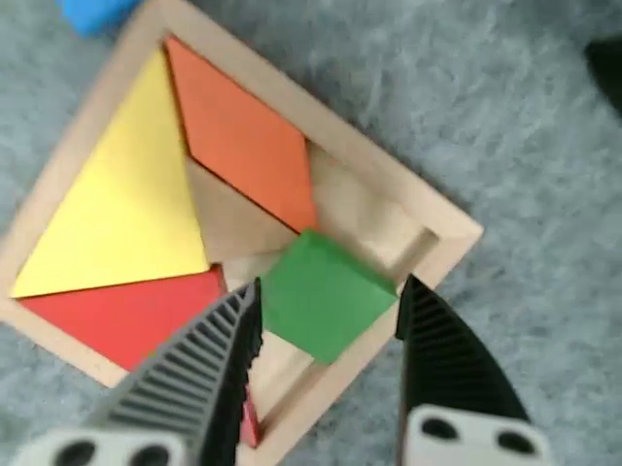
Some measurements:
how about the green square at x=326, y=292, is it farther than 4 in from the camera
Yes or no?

Yes.

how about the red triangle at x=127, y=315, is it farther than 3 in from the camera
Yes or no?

Yes.

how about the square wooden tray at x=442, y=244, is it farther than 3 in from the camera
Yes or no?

Yes.

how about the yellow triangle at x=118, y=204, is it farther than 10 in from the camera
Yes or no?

No.

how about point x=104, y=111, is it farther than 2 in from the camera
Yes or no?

Yes.

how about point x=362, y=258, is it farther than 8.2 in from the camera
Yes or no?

No.

